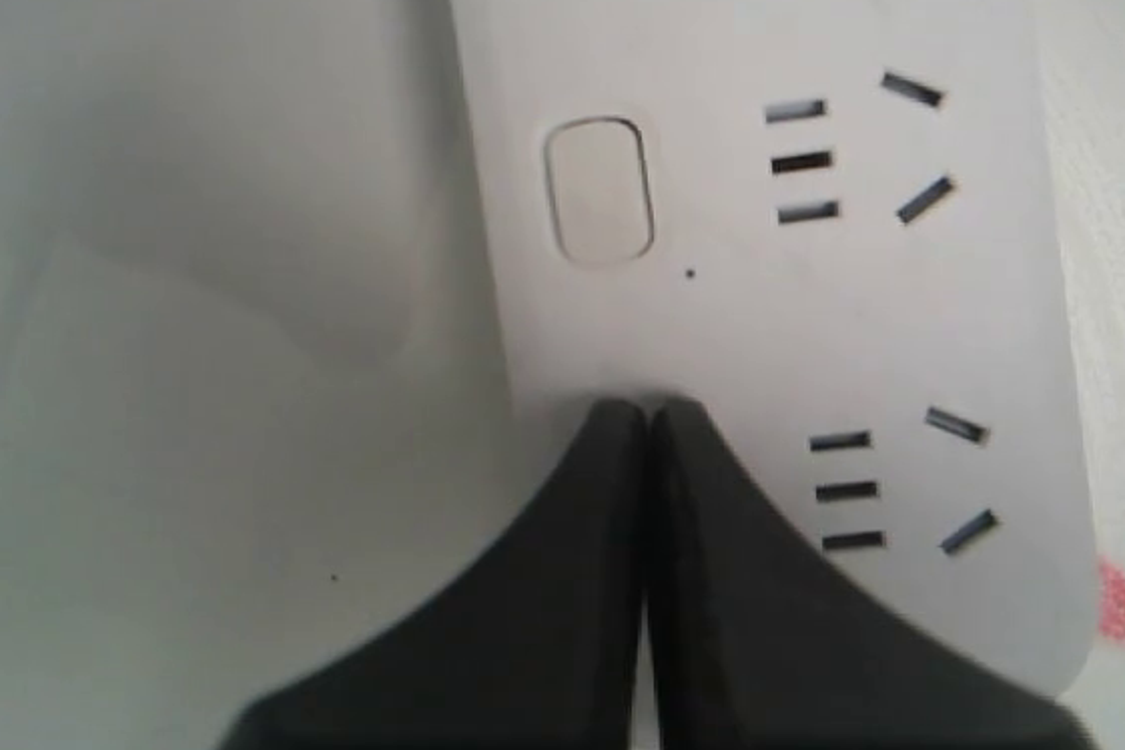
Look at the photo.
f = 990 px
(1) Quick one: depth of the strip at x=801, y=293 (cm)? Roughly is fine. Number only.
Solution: 12
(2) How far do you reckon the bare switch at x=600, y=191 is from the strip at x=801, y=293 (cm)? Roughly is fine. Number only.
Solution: 3
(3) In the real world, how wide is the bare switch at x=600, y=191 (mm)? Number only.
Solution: 12
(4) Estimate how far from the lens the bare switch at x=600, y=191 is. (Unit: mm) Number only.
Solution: 121
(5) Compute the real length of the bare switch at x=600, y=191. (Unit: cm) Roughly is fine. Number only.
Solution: 2
